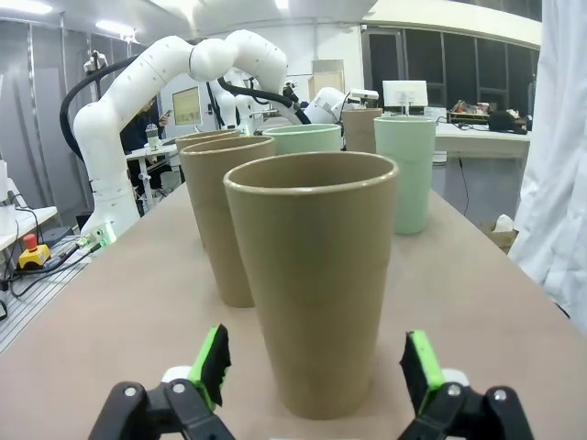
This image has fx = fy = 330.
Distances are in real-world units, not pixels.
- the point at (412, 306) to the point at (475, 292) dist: 77 millimeters
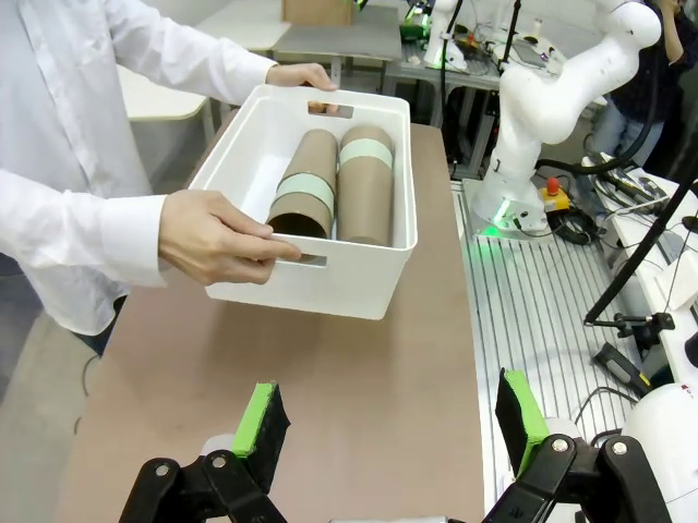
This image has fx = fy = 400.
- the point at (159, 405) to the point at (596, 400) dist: 828 millimeters
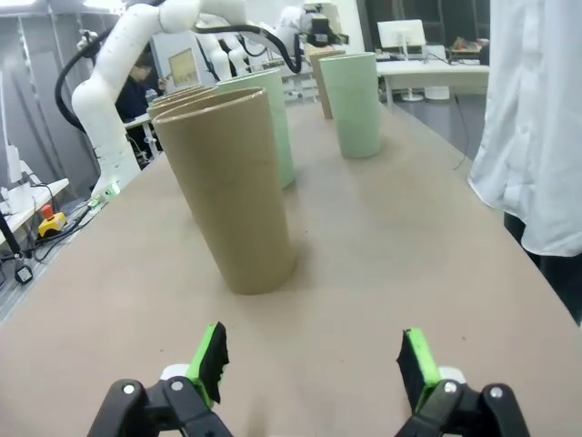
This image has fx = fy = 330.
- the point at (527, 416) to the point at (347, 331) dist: 140 millimeters
